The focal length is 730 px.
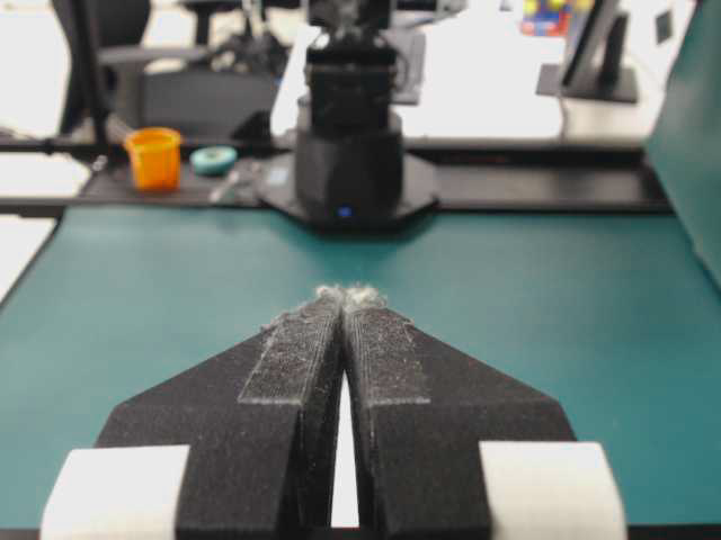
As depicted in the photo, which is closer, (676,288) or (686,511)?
(686,511)

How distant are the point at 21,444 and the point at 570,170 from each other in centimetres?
73.8

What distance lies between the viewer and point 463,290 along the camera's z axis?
0.706 metres

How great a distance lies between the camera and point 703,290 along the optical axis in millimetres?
717

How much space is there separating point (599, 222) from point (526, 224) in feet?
0.284

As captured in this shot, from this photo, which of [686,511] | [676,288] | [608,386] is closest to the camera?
[686,511]

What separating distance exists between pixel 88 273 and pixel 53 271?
1.36 inches

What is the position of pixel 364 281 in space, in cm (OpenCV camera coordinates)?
(0.8, 0.1, 71.6)

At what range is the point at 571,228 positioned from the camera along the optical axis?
826 mm

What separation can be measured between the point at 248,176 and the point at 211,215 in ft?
0.285

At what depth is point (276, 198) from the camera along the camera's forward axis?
82.2 centimetres

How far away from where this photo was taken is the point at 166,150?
33.56 inches

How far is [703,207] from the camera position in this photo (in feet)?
2.445

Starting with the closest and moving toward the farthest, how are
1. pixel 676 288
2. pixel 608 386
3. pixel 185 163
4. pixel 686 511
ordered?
1. pixel 686 511
2. pixel 608 386
3. pixel 676 288
4. pixel 185 163

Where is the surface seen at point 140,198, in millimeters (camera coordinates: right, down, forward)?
(-253, -96, 859)

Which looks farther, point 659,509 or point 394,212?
point 394,212

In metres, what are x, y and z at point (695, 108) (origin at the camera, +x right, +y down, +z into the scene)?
(0.357, -0.181, 0.769)

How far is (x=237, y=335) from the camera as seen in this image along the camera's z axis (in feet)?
2.077

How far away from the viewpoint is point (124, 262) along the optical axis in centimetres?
73.4

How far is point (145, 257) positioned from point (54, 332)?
0.142 m

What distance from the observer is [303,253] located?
760 mm

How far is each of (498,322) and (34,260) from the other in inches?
18.13
